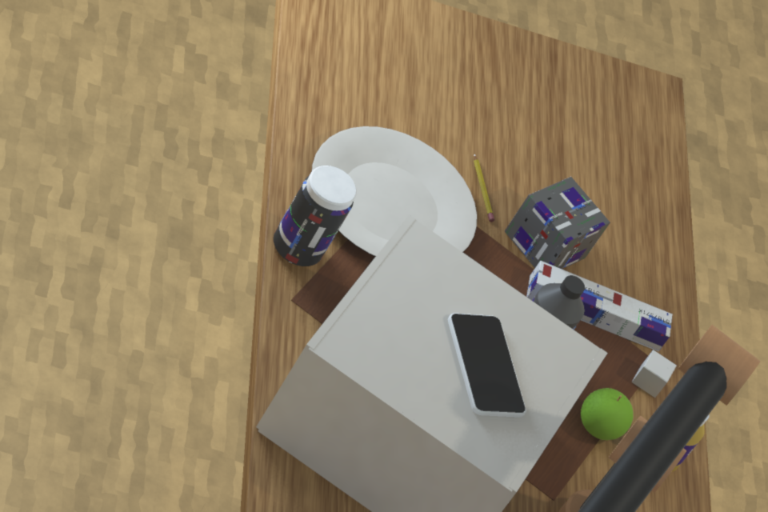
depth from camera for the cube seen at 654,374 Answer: 375 cm
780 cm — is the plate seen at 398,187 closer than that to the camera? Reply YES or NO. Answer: YES
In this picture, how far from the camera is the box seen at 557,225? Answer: 379 cm
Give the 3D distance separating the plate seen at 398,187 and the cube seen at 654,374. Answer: 43 cm
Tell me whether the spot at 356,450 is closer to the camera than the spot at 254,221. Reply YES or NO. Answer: YES
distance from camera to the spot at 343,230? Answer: 372 cm
